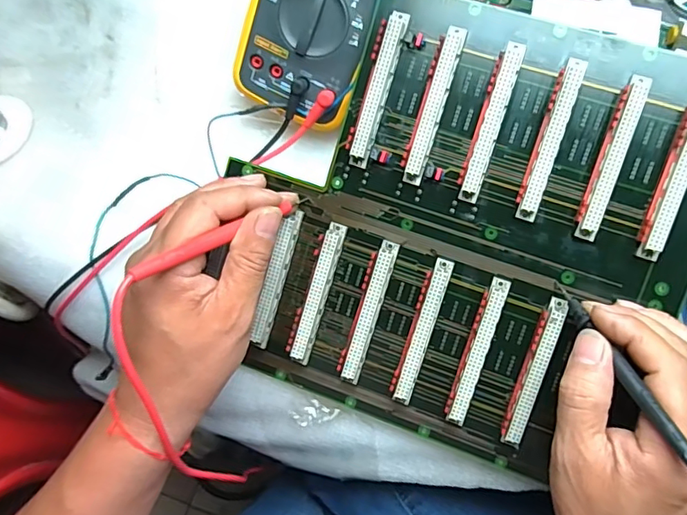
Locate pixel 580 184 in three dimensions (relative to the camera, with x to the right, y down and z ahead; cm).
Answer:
(13.8, -4.3, 27.8)

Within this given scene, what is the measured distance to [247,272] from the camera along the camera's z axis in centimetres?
28.1

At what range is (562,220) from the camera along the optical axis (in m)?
0.283

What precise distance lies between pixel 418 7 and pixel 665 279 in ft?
0.709

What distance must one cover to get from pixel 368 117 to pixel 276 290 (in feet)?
0.410

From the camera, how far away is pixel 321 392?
345mm

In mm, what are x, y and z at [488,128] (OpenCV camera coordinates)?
(84, -74, 280)

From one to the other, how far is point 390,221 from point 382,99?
7.5 cm

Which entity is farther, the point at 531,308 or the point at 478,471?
the point at 478,471

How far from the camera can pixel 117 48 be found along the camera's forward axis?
1.237 feet

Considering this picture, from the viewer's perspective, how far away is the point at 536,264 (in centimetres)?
29.1

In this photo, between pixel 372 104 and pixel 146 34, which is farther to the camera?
pixel 146 34

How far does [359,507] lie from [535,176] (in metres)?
0.297

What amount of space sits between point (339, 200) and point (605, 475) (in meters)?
0.210

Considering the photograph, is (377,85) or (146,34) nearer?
(377,85)

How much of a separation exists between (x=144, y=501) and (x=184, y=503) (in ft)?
2.391

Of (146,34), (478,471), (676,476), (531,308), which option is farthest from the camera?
(146,34)

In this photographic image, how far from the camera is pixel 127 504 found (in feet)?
0.945

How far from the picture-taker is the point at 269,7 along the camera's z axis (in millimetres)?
319

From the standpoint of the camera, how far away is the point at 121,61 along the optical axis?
1.237ft

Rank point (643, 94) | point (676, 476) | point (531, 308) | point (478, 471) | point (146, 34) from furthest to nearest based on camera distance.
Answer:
1. point (146, 34)
2. point (478, 471)
3. point (531, 308)
4. point (643, 94)
5. point (676, 476)

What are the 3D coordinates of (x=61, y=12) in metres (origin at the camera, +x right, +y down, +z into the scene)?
(-0.209, -0.184, 0.396)

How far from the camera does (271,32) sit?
32.5 cm
